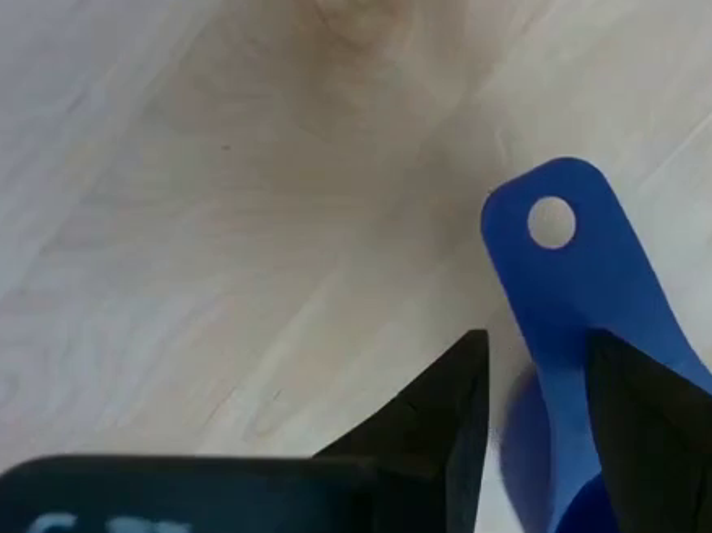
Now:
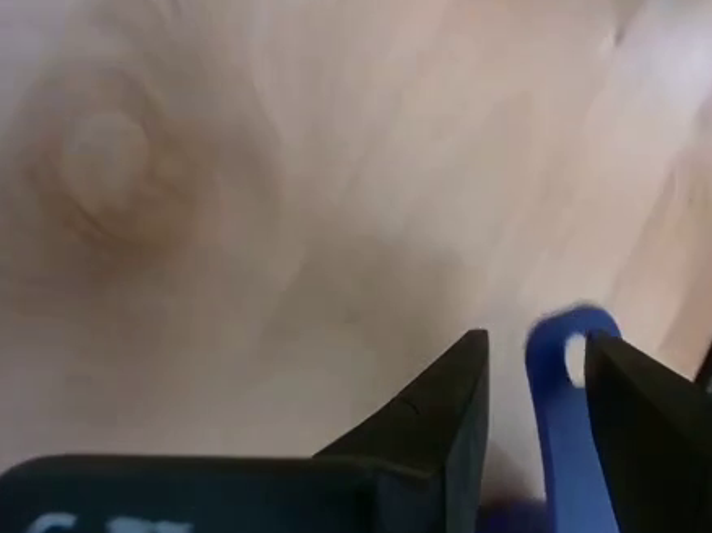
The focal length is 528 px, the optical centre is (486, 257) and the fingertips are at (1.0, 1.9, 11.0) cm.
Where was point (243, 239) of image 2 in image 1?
[423, 60]
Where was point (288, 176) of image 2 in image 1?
[471, 8]
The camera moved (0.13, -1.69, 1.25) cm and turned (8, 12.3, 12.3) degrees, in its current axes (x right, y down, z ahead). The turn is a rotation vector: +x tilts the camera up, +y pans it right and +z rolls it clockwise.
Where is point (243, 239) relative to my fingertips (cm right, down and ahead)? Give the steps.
Same point in image 1: (423, 60)
Lens distortion: small
Corrected for the turn = (423, 60) rotated by (-8, -12.3, -12.3) degrees = (274, 162)
Parallax in y = 162 - 239 = -77 px
Pixels from centre = 162 - 257 = -95 px
Depth = (focal length * move down - pixels from centre * move ahead) / parallax = (528 * (-1.69) - (-95) * 1.25) / (-77) = (-892.32 - (-118.75)) / (-77) = -773.57 / (-77) = 10.0 cm
Right of the camera = (x - centre x) * depth / focal length = (243 - 486) * 10.0 / 528 = -4.6 cm
Down from the camera = (y - centre y) * depth / focal length = (239 - 257) * 10.0 / 528 = -0.3 cm
From the fingertips = (right, down, depth) - fingertips = (-4.6, -0.3, 10.0) - (1.0, 1.9, 11.0) = (-5.6, -2.2, -1.0) cm
Between the fingers? no
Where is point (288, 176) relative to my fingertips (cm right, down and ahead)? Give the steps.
Same point in image 1: (471, 8)
Lens distortion: small
Corrected for the turn = (471, 8) rotated by (-8, -12.3, -12.3) degrees = (315, 106)
Parallax in y = 106 - 176 = -70 px
Pixels from centre = 106 - 257 = -151 px
Depth = (focal length * move down - pixels from centre * move ahead) / parallax = (528 * (-1.69) - (-151) * 1.25) / (-70) = (-892.32 - (-188.75)) / (-70) = -703.57 / (-70) = 10.1 cm
Right of the camera = (x - centre x) * depth / focal length = (288 - 486) * 10.1 / 528 = -3.8 cm
Down from the camera = (y - centre y) * depth / focal length = (176 - 257) * 10.1 / 528 = -1.5 cm
From the fingertips = (right, down, depth) - fingertips = (-3.8, -1.5, 10.1) - (1.0, 1.9, 11.0) = (-4.8, -3.4, -0.9) cm
Between the fingers? no
